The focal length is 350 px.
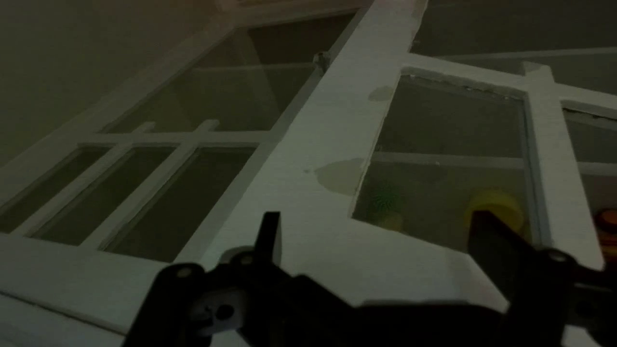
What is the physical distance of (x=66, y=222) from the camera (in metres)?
0.438

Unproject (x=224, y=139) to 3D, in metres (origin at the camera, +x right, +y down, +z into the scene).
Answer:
(-0.118, -0.050, 0.486)

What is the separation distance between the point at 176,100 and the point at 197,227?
0.410 metres

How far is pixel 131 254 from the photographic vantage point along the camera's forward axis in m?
0.361

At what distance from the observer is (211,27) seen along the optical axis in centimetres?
102.2

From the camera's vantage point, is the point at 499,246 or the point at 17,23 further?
the point at 17,23

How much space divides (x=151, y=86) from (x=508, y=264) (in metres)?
0.796

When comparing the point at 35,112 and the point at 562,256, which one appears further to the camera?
the point at 35,112

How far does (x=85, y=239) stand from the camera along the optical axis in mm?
401

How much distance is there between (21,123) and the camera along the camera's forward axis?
615 millimetres

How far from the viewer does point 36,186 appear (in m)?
0.544

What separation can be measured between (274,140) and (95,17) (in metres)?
0.553

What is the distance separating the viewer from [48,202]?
0.473 meters

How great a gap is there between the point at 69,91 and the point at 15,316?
49.0cm

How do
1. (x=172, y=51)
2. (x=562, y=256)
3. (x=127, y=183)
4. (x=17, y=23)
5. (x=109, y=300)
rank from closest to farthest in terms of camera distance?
(x=562, y=256), (x=109, y=300), (x=127, y=183), (x=17, y=23), (x=172, y=51)

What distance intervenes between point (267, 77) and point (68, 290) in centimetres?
50.5

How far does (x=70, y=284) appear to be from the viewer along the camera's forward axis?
0.339 meters

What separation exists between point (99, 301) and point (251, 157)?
21.1cm

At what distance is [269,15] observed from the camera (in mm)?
1004

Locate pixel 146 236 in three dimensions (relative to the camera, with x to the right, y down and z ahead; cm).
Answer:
(-17.5, 6.6, 38.0)

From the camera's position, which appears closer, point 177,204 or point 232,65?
point 177,204

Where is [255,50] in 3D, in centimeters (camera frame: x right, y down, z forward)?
(-13.2, -30.3, 85.8)

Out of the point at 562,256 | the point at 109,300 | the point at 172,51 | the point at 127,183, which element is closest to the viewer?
the point at 562,256
